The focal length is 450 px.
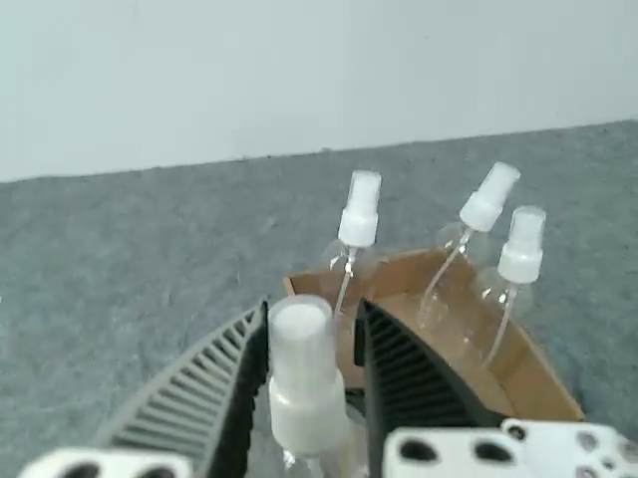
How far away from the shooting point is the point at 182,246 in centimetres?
37.4

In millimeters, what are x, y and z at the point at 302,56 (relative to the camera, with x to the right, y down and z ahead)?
(-15, -176, 424)

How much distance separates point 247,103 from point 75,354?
0.880 feet

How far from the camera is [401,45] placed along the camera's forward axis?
1.460 ft

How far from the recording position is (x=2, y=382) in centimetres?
29.1

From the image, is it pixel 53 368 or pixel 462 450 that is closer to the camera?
pixel 462 450

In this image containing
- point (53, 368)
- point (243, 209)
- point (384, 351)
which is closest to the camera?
point (384, 351)

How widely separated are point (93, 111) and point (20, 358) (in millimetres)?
222

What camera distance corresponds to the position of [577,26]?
474mm

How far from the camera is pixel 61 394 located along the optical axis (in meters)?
0.289

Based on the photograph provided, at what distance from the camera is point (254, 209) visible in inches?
16.10

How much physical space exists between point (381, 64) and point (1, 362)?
407 mm

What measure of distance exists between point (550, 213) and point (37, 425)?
17.48 inches

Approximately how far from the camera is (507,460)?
0.232ft

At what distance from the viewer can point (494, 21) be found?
45.3 cm

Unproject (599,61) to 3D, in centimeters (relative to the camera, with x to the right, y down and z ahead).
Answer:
(31.9, -20.6, 51.0)

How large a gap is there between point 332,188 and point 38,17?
10.88 inches

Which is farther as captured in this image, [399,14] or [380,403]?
[399,14]

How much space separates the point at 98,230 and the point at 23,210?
73mm

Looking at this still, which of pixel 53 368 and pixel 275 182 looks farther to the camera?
pixel 275 182

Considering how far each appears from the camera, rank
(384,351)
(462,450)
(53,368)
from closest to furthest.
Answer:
(462,450) < (384,351) < (53,368)

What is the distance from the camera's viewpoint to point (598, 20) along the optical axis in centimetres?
47.3

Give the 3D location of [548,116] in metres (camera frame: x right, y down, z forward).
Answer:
(0.282, -0.155, 0.553)
